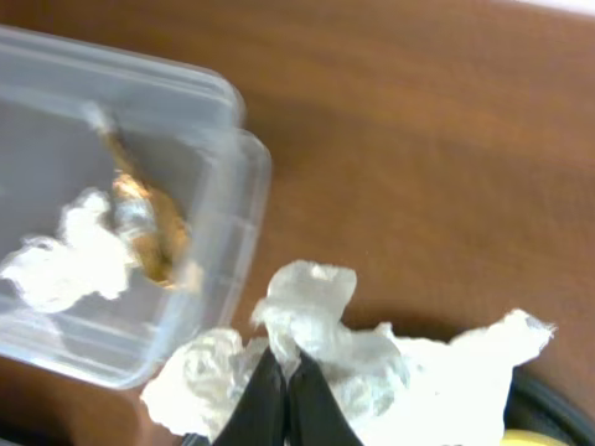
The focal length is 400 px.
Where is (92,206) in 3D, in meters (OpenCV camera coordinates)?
(-0.154, -0.013, 0.299)

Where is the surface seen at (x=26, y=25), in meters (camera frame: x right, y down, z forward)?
(-0.267, -0.195, 0.389)

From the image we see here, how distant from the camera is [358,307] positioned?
1.020 feet

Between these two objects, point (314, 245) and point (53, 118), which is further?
point (53, 118)

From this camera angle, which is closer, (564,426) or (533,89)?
(564,426)

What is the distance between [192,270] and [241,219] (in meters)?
0.065

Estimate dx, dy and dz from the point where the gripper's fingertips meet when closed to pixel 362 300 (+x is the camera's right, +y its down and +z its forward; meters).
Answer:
(0.052, 0.026, 0.217)

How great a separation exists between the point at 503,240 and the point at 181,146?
0.906 ft

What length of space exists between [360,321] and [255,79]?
8.94 inches

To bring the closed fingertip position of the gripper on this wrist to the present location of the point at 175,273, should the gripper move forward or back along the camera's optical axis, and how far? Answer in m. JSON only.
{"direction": "forward", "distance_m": 0.207}

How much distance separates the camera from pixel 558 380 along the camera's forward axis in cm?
29.1

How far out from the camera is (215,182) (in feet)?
1.109

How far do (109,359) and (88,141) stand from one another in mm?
189

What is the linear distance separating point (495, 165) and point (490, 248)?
7.0cm

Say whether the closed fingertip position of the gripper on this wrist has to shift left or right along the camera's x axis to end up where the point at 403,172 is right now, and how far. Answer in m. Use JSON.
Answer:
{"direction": "right", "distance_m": 0.089}

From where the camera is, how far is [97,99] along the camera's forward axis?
1.137 feet

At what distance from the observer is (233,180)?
0.338 metres

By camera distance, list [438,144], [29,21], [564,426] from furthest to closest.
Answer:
[29,21]
[438,144]
[564,426]

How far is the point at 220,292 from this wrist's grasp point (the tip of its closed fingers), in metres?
0.232

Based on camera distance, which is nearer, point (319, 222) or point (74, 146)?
point (319, 222)

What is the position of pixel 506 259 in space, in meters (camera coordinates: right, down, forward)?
(0.162, 0.028, 0.313)

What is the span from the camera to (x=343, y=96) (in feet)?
1.157

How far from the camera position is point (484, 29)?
0.361 m

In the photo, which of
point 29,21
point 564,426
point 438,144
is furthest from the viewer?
point 29,21

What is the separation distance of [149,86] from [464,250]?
263 millimetres

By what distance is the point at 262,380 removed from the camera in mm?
74

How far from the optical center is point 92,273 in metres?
0.282
